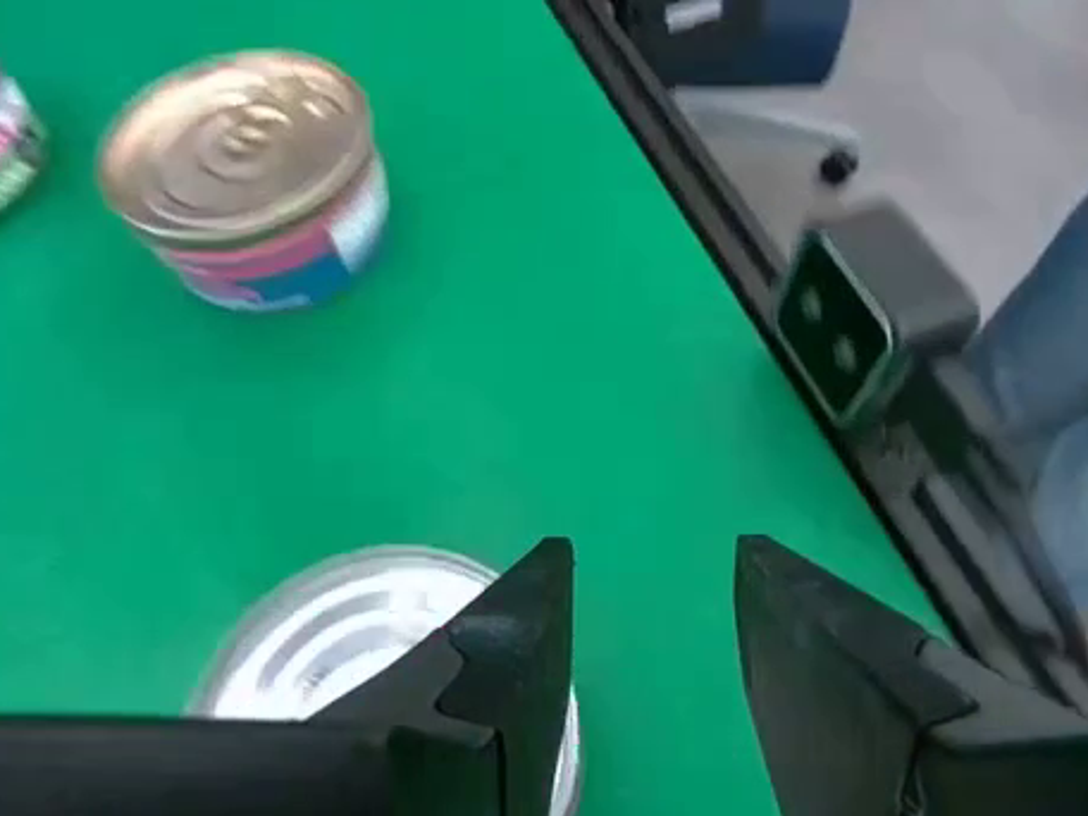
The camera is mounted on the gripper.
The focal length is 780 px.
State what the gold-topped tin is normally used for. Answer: It is normally used to store and preserve food.
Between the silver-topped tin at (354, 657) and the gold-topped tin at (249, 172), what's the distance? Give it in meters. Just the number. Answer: 0.154
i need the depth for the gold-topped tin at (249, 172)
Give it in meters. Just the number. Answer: 0.236
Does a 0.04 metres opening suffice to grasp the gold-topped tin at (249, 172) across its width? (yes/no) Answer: no
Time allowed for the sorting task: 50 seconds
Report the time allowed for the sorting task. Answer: The time allowed for the sorting task is 50 seconds.
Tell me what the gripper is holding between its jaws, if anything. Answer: The gripper is not holding anything between its open jaws.
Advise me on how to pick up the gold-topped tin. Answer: Grip it firmly around its sides and keep it level, without pulling on the lid.
